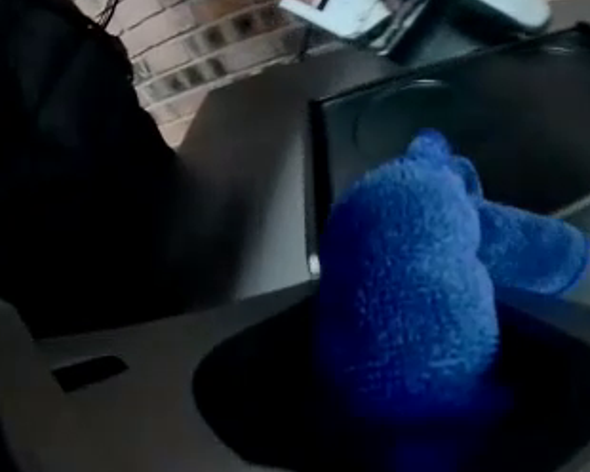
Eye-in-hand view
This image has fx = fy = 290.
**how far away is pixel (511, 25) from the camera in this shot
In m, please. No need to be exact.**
Close to 0.10 m.

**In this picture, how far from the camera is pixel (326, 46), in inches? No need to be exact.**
19 in, roughly.

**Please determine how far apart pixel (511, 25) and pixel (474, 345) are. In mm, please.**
That's roughly 169 mm.

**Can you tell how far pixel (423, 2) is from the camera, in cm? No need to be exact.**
It's roughly 15 cm from the lens.

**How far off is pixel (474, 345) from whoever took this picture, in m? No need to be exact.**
Somewhere near 0.06 m.

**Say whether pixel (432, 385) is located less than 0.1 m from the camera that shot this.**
Yes.

